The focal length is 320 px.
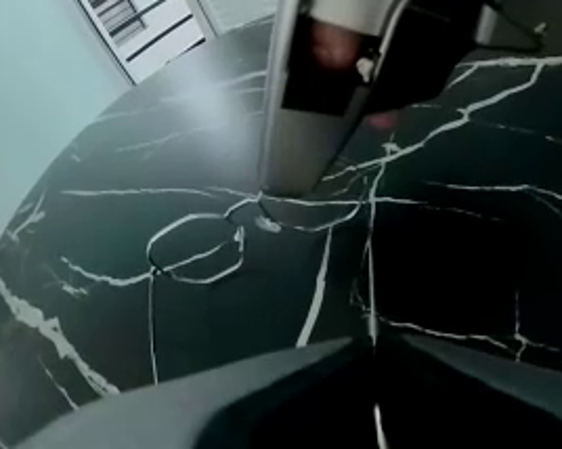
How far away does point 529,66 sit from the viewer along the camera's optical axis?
0.595 feet

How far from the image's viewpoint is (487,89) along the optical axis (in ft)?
0.616

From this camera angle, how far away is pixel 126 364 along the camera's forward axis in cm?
19.6

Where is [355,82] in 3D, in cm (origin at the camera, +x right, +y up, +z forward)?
(2.4, 5.0, 10.2)

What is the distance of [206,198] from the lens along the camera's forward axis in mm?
250

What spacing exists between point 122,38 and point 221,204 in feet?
6.530

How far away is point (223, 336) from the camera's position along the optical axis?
0.573 ft

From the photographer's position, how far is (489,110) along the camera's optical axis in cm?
17.6

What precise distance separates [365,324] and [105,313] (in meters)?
0.190

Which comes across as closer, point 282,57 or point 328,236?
point 282,57

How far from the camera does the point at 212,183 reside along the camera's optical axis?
0.846ft

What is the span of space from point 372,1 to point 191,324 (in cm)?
18.5

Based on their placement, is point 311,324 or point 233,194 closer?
point 311,324

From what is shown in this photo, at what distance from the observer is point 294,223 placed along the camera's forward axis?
0.196 metres

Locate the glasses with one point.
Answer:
(204,248)

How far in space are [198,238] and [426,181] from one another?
15.7cm

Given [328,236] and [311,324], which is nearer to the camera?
[311,324]

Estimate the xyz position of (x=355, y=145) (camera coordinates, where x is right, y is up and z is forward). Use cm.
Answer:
(5.1, 5.5, 21.2)
